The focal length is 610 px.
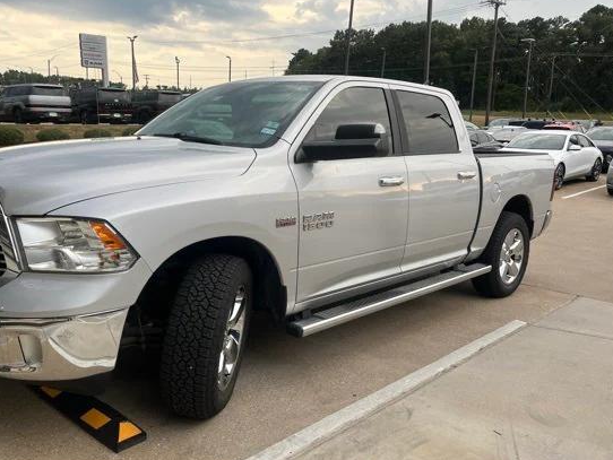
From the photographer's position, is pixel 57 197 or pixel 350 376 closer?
pixel 57 197

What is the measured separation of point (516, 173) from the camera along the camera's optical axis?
5647mm

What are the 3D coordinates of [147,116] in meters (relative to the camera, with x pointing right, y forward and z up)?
(-7.08, 26.87, 5.04)

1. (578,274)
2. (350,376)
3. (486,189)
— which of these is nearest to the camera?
(350,376)

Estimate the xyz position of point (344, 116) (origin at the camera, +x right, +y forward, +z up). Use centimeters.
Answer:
(25, 397, 74)

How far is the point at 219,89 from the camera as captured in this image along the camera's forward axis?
4.43 metres

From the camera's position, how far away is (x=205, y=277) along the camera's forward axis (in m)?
3.05

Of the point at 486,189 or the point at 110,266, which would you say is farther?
the point at 486,189

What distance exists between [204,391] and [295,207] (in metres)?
1.11

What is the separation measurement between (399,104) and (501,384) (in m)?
2.08

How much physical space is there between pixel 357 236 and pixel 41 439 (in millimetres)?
2113

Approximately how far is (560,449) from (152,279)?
2.29 m

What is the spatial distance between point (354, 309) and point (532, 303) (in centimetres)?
259

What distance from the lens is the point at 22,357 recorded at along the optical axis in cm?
262

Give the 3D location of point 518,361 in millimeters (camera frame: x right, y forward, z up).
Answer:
(1483, 4257, -917)

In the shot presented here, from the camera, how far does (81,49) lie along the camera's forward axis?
47.9m

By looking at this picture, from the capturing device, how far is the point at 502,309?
217 inches

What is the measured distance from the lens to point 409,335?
473cm

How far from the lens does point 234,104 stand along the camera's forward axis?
4.07 meters

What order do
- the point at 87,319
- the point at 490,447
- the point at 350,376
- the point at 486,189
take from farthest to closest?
the point at 486,189
the point at 350,376
the point at 490,447
the point at 87,319

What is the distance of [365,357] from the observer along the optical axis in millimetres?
4241

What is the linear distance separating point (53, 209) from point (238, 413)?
153 cm

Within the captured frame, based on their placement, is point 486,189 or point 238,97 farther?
point 486,189
